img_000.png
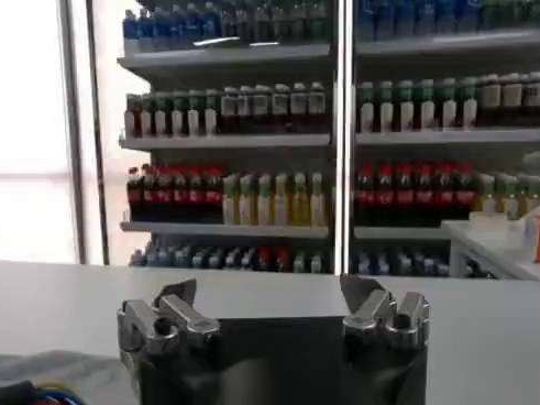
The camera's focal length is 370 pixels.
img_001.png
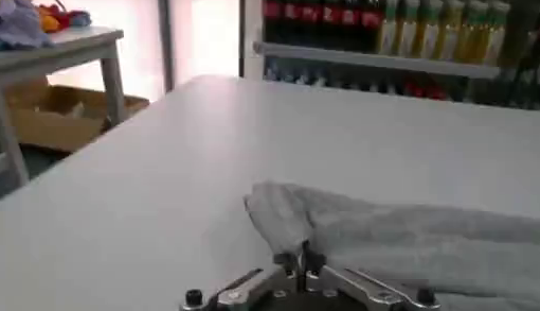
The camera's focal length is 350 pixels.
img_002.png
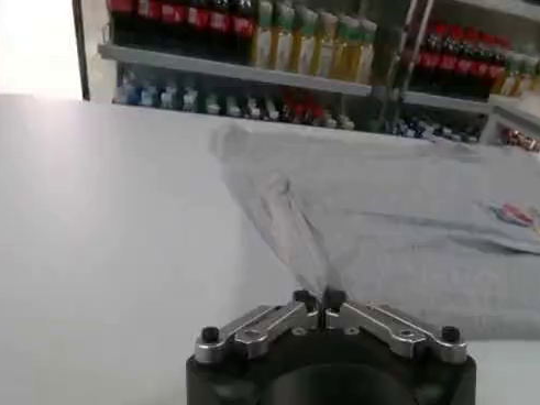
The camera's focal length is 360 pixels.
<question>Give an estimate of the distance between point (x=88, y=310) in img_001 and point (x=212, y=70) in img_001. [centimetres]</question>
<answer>Approximately 198 centimeters.</answer>
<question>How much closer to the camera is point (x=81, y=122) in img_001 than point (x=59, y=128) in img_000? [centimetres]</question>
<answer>39 centimeters.</answer>
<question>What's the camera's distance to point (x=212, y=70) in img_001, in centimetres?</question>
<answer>Approximately 207 centimeters.</answer>
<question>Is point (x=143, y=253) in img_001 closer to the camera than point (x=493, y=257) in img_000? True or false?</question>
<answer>True.</answer>
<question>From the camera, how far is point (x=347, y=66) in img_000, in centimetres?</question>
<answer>Approximately 125 centimeters.</answer>
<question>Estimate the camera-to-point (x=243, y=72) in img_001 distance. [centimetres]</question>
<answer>Approximately 134 centimeters.</answer>
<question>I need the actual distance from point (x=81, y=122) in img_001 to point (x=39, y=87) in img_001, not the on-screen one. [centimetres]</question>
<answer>Approximately 54 centimeters.</answer>
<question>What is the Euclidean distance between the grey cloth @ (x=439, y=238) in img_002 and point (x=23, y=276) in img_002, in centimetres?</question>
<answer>Approximately 30 centimeters.</answer>
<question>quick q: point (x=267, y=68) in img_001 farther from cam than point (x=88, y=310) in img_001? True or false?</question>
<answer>True.</answer>
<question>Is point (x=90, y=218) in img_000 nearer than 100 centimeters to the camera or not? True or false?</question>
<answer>False.</answer>
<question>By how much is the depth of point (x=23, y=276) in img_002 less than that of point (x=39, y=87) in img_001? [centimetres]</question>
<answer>192 centimeters.</answer>
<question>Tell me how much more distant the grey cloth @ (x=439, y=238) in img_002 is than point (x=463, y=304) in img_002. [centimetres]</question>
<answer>Approximately 8 centimeters.</answer>
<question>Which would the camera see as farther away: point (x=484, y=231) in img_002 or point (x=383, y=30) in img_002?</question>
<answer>Point (x=383, y=30) in img_002.</answer>
